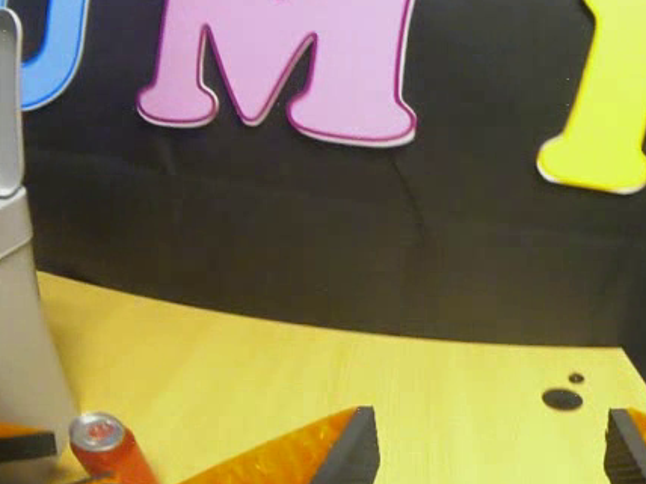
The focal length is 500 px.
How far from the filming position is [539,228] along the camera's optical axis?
526 mm

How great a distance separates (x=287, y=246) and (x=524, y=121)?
32.2 cm

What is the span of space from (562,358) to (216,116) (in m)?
0.560

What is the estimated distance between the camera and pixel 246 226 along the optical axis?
0.586 meters

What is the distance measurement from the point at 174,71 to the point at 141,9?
0.325ft

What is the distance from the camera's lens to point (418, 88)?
472mm

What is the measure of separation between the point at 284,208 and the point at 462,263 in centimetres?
22.5

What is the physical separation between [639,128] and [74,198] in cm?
73.1

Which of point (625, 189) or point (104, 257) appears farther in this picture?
point (104, 257)

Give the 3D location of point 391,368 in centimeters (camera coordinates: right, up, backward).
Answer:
(7.6, -17.4, -56.3)

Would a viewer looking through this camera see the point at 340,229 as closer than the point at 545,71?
No

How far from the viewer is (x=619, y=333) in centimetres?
58.4

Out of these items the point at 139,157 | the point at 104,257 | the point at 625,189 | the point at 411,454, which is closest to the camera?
the point at 411,454

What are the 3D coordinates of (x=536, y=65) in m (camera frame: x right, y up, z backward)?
(0.214, 0.214, -0.441)

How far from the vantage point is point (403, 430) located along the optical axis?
455mm

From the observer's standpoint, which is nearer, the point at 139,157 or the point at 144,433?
the point at 144,433

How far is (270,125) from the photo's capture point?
20.22 inches

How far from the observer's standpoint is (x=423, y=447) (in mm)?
429

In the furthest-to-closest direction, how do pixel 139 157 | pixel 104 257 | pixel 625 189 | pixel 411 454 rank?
pixel 104 257, pixel 139 157, pixel 625 189, pixel 411 454

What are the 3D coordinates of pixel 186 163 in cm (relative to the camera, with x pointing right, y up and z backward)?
(-16.7, 10.0, -55.3)

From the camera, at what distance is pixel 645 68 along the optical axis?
0.419m

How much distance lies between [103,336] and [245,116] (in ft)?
1.178

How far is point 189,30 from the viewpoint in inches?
18.54
